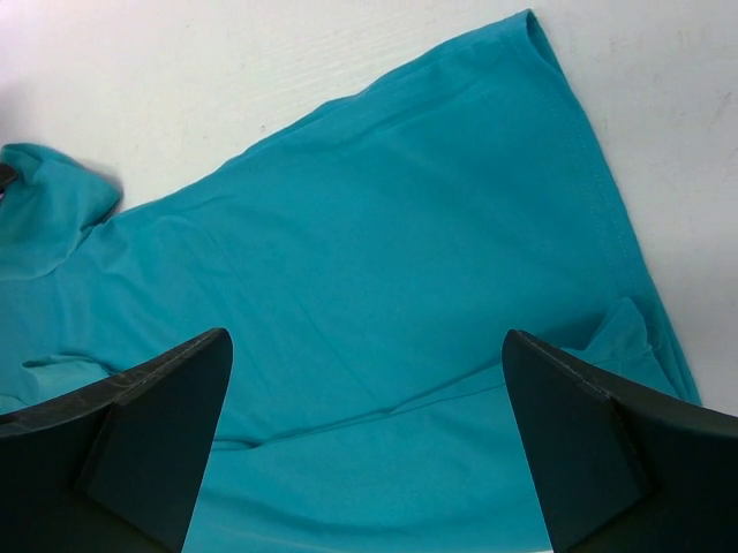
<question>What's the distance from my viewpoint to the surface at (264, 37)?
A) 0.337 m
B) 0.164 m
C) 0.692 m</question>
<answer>A</answer>
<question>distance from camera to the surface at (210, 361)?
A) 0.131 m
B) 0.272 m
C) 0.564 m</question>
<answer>A</answer>
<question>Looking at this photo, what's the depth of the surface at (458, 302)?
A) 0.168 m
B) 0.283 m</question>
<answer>B</answer>
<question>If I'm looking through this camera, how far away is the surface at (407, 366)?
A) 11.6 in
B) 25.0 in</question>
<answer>A</answer>
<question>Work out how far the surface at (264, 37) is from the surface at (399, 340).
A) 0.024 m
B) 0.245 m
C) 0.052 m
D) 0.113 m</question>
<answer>B</answer>
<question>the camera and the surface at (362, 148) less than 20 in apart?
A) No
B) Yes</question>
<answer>B</answer>
